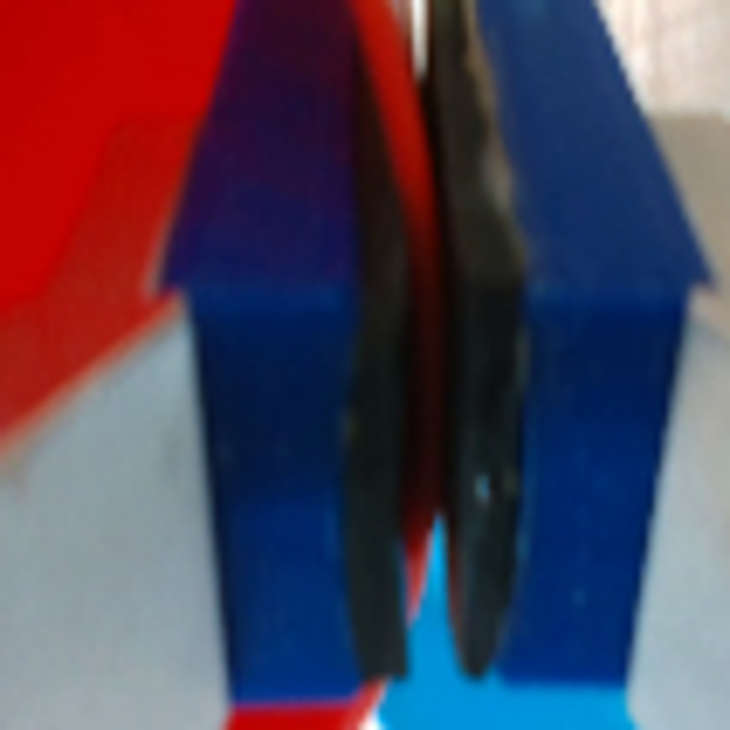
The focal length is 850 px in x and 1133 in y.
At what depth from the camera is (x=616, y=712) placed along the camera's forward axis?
26.7 cm

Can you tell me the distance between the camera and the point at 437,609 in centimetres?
27.3

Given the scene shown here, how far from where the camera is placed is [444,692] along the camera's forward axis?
10.35 inches

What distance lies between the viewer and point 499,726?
26.6cm

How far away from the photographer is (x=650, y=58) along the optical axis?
0.236m

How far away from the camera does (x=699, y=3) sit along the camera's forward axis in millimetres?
232

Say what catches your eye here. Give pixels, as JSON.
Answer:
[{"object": "red cup", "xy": [99, 141]}]

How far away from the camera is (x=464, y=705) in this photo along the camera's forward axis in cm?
26.5
